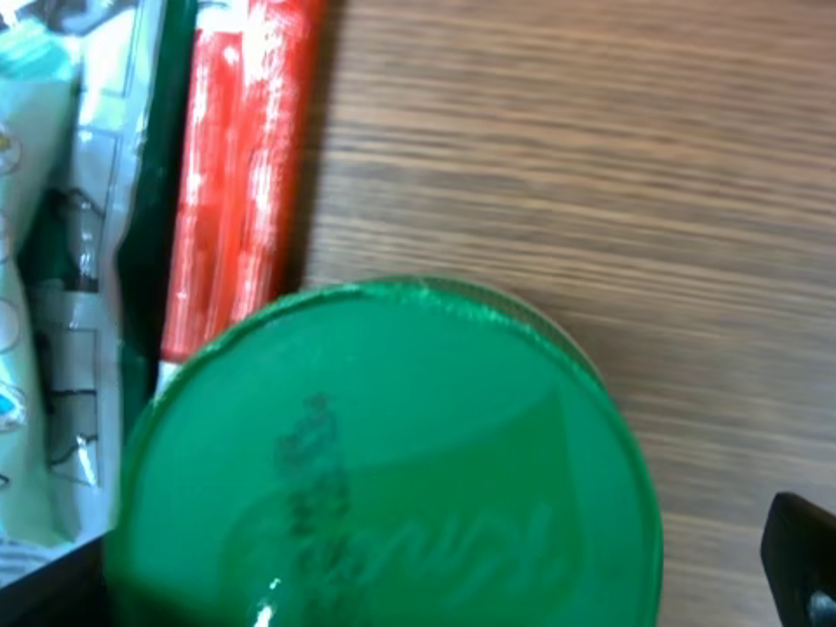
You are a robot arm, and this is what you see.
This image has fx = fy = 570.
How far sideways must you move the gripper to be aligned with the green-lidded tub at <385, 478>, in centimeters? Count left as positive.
1.2

